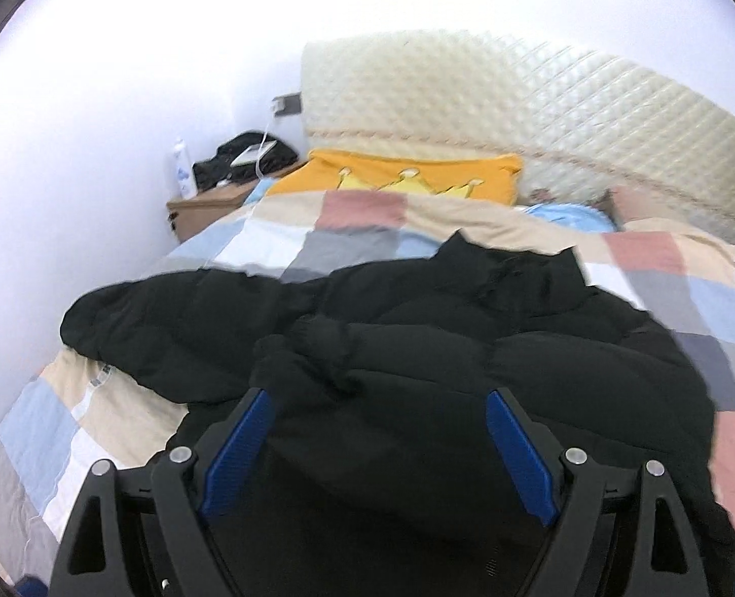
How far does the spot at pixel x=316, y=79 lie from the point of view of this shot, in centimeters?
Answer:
84.2 centimeters
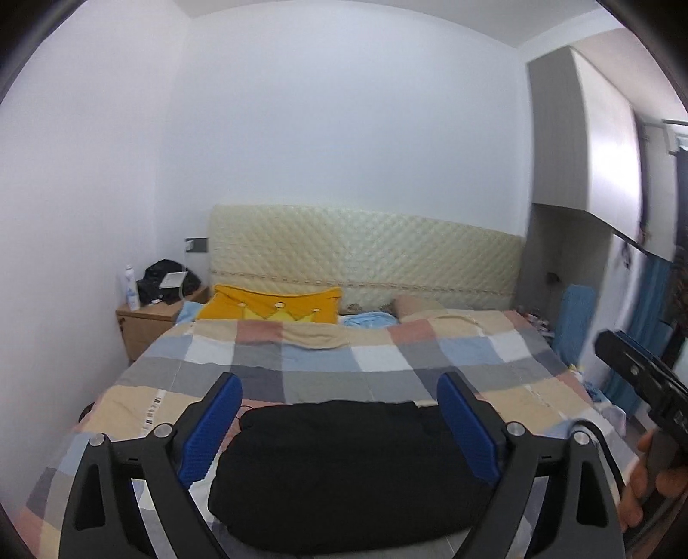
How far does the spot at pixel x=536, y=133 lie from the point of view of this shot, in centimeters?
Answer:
104.3 centimeters
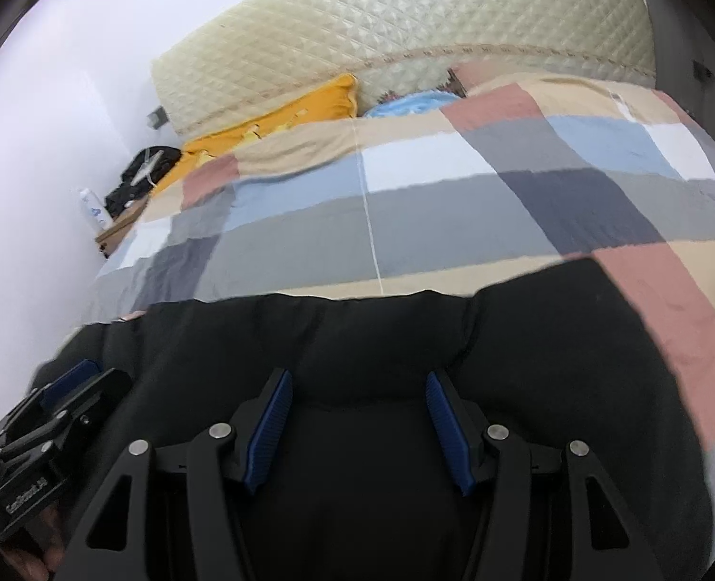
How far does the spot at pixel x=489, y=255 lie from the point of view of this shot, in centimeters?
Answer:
26.8 centimeters
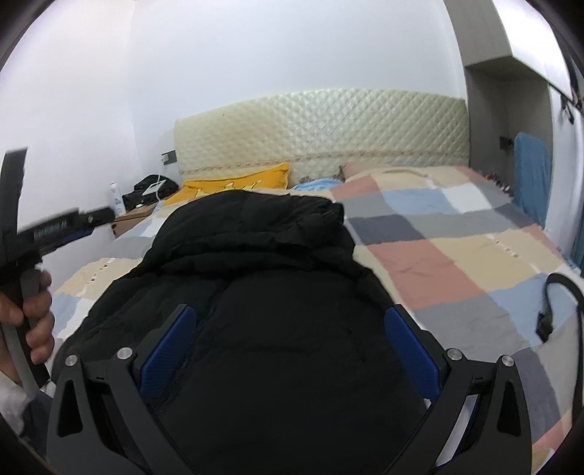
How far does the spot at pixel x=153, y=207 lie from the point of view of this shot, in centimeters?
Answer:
112.6 centimeters
